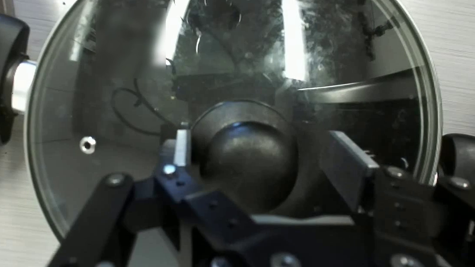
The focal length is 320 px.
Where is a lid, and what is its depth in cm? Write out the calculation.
Position in the image: (273, 33)
Edges: (29, 101), (431, 69)
Size in the image = sqrt((431 - 29)**2 + (101 - 69)**2) = 403 px
Real size ~ 22.7 cm
Depth = focal length * real size / size in the image = 320 * 22.7 / 403 = 18.0 cm
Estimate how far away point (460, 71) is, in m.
0.29
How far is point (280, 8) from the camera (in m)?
0.17
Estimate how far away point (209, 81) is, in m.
0.17
